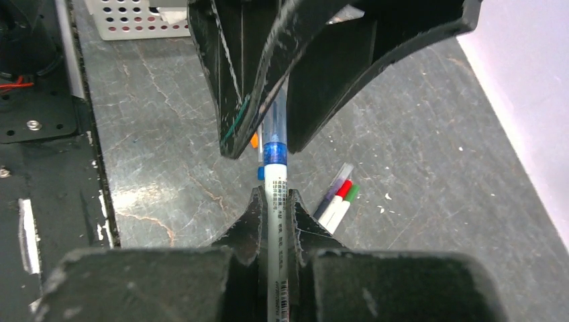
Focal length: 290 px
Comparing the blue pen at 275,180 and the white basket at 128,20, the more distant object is the white basket.
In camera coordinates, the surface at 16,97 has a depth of thirty centimetres.
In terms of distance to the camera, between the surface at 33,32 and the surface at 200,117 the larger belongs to the surface at 200,117.
